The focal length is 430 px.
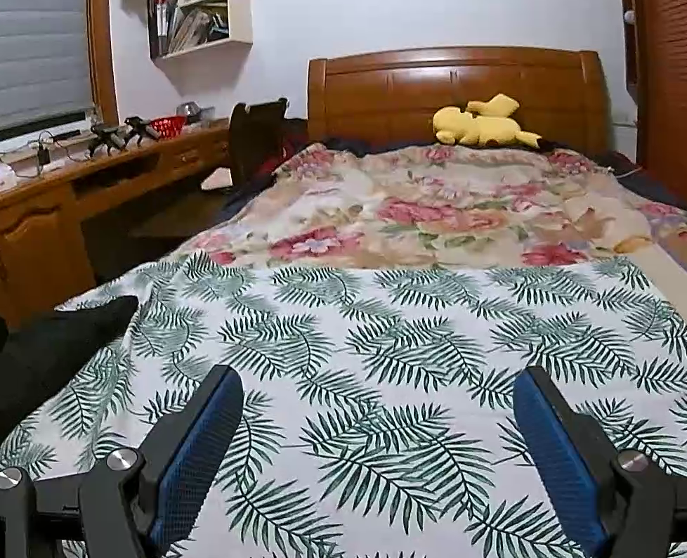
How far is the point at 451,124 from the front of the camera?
65.72 inches

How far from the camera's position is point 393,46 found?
1835mm

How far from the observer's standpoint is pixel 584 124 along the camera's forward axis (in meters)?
1.641

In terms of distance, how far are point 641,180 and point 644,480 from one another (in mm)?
1485

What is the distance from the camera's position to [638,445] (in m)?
0.312

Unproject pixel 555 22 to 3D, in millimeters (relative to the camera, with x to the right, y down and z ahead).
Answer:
(966, -1196, 1579)

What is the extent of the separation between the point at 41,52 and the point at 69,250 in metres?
0.932

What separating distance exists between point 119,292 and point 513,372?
28.30 inches

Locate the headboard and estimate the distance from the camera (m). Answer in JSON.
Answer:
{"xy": [459, 86], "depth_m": 1.759}

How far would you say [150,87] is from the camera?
6.415 feet

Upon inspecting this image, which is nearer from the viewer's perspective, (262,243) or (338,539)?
(338,539)

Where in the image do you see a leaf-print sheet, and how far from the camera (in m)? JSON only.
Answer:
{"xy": [423, 388], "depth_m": 0.450}

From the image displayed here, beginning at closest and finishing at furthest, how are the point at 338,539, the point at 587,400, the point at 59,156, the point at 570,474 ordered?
the point at 570,474
the point at 338,539
the point at 587,400
the point at 59,156

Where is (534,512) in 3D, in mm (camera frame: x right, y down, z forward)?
(145, 184, 279)

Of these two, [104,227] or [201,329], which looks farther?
[104,227]

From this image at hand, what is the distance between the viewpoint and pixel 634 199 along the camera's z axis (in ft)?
2.879

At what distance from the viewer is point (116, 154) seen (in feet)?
4.587

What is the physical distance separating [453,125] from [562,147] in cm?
46.8

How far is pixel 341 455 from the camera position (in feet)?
1.216
